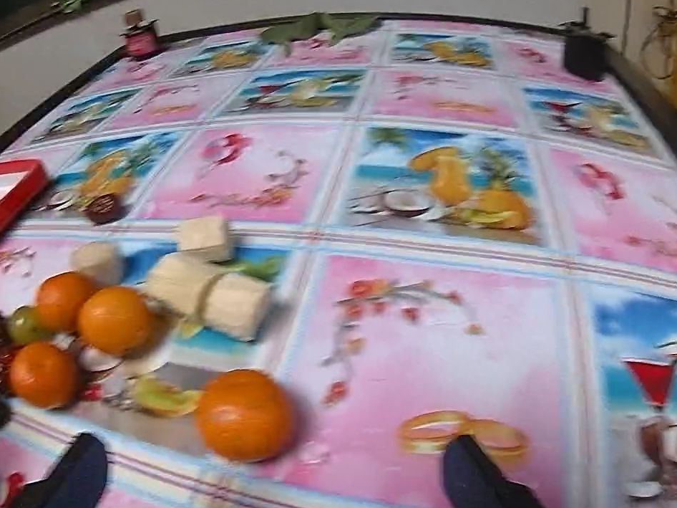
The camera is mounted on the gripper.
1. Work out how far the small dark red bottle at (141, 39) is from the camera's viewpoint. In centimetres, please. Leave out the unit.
59.6
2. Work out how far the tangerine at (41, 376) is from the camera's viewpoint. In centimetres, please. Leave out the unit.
18.7
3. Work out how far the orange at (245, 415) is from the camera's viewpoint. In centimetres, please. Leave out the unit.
15.2
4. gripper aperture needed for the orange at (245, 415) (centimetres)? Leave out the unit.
3.6
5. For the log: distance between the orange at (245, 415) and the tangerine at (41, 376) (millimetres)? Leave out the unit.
107
